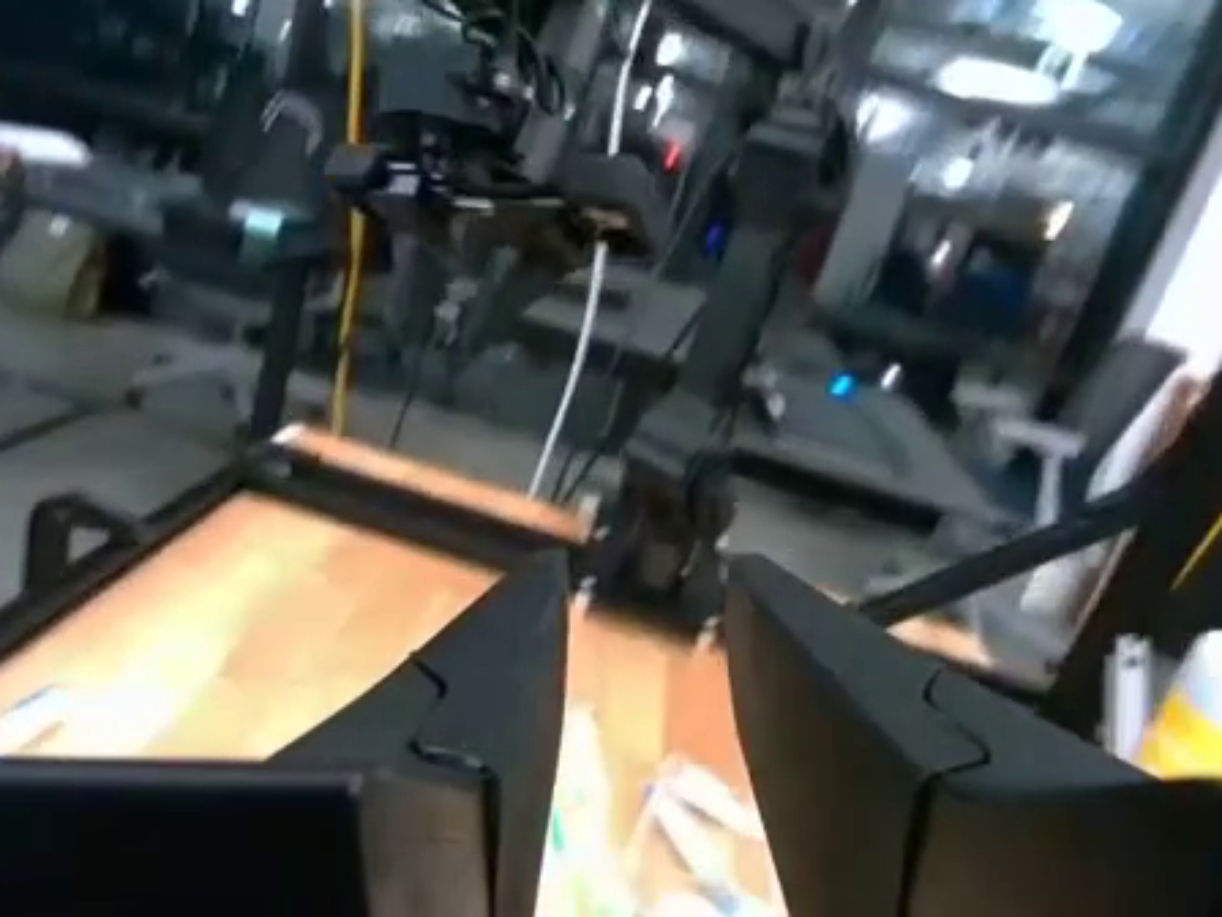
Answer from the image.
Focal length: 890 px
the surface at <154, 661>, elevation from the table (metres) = 0.000
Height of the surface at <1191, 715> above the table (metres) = 0.174
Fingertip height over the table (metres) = 0.295
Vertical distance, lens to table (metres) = 0.341
